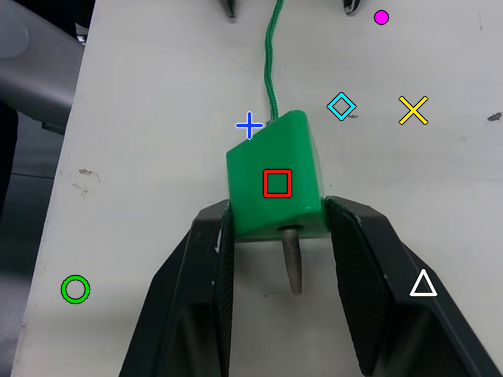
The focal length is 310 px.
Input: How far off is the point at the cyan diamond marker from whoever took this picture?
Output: 0.12 metres.
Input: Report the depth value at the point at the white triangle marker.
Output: 0.06 metres.
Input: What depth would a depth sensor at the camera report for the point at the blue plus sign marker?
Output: 0.11 metres.
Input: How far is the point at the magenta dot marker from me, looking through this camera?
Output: 0.13 metres.
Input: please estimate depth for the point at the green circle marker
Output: 0.09 metres.
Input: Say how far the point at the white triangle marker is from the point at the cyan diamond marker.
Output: 0.08 metres.
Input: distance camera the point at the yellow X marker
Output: 0.12 metres.
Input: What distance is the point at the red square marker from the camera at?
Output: 0.08 metres.
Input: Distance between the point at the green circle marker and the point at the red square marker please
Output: 0.07 metres.
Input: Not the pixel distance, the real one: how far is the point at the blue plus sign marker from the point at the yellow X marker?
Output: 0.07 metres.
